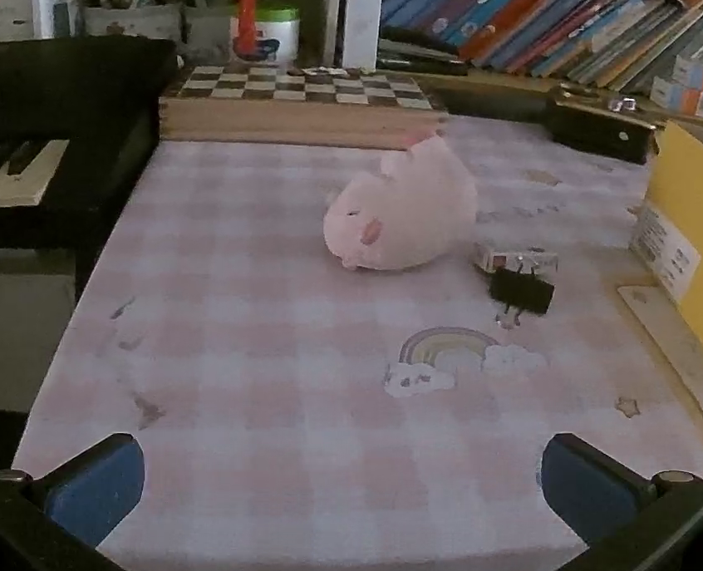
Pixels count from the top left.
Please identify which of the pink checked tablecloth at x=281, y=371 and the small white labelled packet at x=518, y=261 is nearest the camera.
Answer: the pink checked tablecloth
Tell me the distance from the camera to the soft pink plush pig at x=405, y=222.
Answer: 388 mm
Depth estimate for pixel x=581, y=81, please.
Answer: 813 mm
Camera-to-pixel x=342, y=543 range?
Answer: 242 mm
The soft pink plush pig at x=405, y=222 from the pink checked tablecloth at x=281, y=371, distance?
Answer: 128 mm
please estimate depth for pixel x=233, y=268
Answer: 406 mm
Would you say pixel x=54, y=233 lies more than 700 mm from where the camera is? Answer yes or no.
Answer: no
